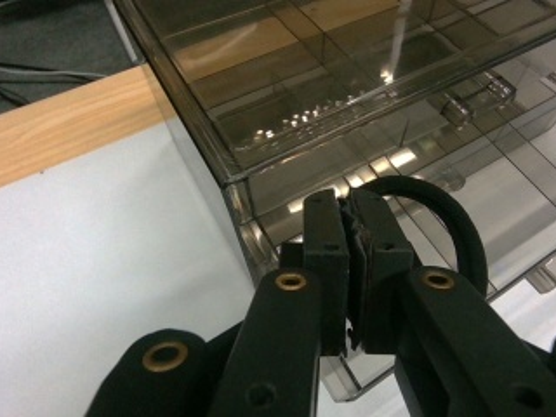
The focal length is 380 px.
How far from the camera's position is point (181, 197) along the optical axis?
24.5 centimetres

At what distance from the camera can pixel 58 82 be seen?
4.295ft

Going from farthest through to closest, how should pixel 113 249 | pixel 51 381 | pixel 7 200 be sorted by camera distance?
pixel 7 200
pixel 113 249
pixel 51 381

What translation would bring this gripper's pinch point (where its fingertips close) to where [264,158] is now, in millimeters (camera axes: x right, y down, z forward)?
(-22, -24, 12)

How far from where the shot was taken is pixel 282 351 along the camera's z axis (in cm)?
5.5

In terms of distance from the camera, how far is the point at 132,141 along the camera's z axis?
27.1cm

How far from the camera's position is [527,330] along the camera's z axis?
0.189 metres

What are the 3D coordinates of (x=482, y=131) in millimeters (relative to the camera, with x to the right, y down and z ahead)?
(109, -41, 194)

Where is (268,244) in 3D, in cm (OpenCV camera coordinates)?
(-0.4, 1.4, 15.4)

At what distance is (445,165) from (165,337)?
0.185 m

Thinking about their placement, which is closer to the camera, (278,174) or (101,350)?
(278,174)

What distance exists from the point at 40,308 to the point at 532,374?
0.774 ft

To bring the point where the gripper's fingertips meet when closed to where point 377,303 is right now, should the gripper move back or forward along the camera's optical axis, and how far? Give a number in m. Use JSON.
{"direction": "back", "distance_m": 0.035}

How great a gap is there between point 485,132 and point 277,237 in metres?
0.131

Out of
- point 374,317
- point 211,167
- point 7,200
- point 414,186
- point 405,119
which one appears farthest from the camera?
point 7,200

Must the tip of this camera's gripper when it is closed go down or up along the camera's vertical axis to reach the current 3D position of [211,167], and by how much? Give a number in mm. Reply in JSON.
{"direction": "up", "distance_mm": 21}

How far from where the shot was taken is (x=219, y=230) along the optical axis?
0.232 meters

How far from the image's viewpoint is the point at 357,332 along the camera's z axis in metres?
0.082

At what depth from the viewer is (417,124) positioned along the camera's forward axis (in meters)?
0.156

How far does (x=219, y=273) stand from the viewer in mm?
218

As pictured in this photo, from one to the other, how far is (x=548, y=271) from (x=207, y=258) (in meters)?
0.171

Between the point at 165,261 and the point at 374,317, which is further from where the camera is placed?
the point at 165,261

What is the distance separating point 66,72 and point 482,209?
57.36 inches

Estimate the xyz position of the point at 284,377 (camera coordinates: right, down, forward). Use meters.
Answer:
(0.001, 0.023, 0.051)

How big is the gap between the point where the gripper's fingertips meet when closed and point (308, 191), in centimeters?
4.6

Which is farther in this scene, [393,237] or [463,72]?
[463,72]

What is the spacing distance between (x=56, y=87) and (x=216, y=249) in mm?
1343
